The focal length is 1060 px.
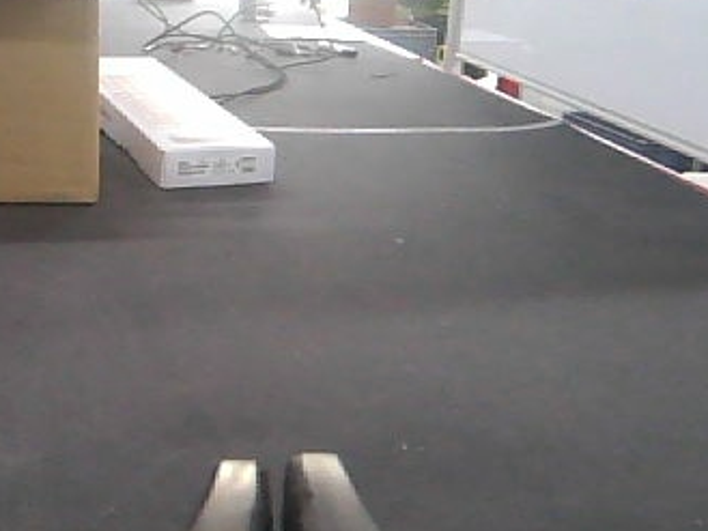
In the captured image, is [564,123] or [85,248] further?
[564,123]

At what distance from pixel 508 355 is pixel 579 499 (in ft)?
0.668

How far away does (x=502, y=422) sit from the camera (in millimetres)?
743

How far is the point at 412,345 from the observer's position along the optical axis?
2.784ft

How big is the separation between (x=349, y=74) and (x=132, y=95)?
65.7cm

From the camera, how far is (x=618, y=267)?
42.24 inches

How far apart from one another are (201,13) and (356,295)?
1.818 m

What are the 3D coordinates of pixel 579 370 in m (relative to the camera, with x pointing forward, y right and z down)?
(0.833, 0.173, 0.081)

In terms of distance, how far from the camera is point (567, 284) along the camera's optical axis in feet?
3.322

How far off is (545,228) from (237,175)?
35.0 centimetres

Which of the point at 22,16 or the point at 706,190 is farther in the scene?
the point at 706,190

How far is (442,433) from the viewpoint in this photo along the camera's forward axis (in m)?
0.717

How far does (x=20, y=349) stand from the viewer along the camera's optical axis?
30.68 inches

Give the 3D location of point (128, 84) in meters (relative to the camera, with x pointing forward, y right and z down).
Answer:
(1.452, -0.311, -0.250)

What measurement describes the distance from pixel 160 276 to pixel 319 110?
75.7 centimetres

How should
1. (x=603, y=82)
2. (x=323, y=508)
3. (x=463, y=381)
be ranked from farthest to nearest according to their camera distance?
(x=603, y=82), (x=463, y=381), (x=323, y=508)

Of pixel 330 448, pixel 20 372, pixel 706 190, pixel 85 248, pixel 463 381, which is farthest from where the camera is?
pixel 706 190

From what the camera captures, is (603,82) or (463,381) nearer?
(463,381)

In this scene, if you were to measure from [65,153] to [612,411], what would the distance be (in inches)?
24.11

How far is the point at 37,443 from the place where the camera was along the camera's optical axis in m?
0.656

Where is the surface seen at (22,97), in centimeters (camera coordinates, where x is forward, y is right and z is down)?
(104.8, -33.1, -16.9)

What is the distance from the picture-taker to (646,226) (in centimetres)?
121.0

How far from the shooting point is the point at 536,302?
0.962 m
